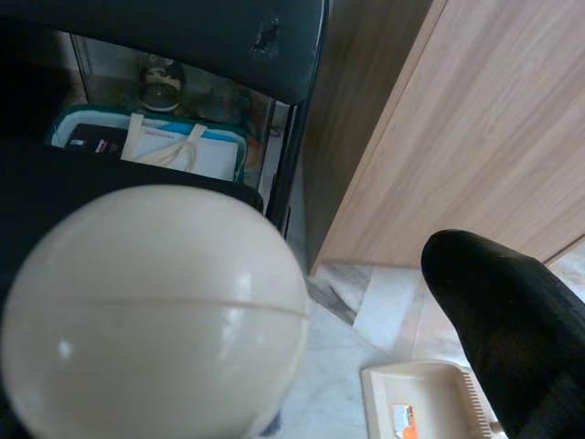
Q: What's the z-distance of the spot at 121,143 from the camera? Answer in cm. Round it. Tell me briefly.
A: About 74 centimeters from the camera.
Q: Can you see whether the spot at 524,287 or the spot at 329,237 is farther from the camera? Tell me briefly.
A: The spot at 329,237, I'd say.
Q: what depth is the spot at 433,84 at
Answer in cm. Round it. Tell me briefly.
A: Approximately 50 centimeters.
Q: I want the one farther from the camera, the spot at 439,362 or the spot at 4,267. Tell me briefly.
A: The more distant is the spot at 439,362.
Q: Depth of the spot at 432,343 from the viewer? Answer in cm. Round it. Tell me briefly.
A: I'd estimate 87 centimeters.
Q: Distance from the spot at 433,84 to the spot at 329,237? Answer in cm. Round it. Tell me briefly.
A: Somewhere around 37 centimeters.
